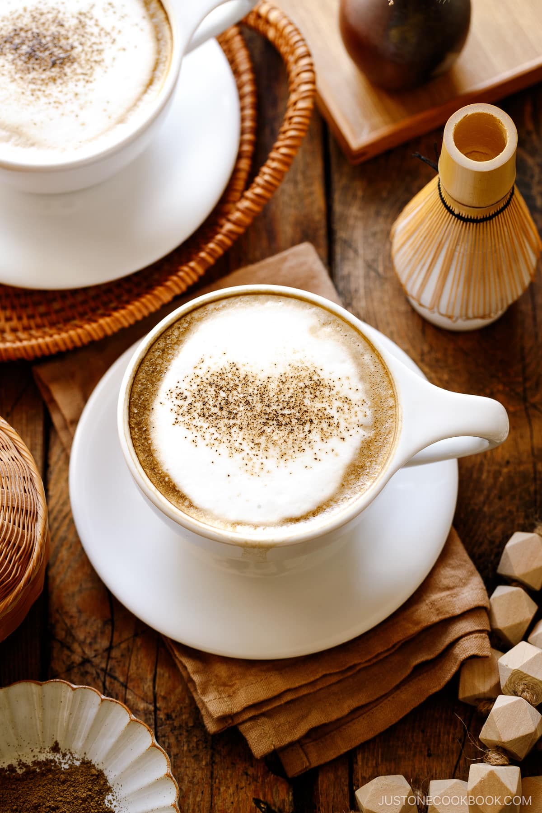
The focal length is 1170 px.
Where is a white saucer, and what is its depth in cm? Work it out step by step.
Position in the image: (235, 595)
Edges: (77, 527), (424, 576)
Apparent span = √((424 - 77)² + (576 - 527)²) = 350 px
Actual span ≈ 14.4 cm
Distance = focal length × actual span / apparent span = 1170 × 14.4 / 350 = 48.1 cm
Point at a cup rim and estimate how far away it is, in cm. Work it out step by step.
Position in the image: (244, 535)
Edges: (122, 381), (388, 479)
Apparent span = √((388 - 122)² + (479 - 381)²) = 283 px
Actual span ≈ 10.5 cm
Distance = focal length × actual span / apparent span = 1170 × 10.5 / 283 = 43.4 cm
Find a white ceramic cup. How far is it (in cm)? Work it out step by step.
Position in the image: (413, 445)
Edges: (140, 487), (504, 409)
Apparent span = √((504 - 140)² + (487 - 409)²) = 372 px
Actual span ≈ 13.9 cm
Distance = focal length × actual span / apparent span = 1170 × 13.9 / 372 = 43.7 cm
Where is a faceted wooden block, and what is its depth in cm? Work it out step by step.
Position in the image: (479, 679)
Edges: (467, 703), (496, 650)
Apparent span = √((496 - 467)² + (703 - 650)²) = 60 px
Actual span ≈ 2.5 cm
Distance = focal length × actual span / apparent span = 1170 × 2.5 / 60 = 48.8 cm
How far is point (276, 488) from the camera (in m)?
0.435
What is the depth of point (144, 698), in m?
0.502
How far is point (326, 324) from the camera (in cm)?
45.9
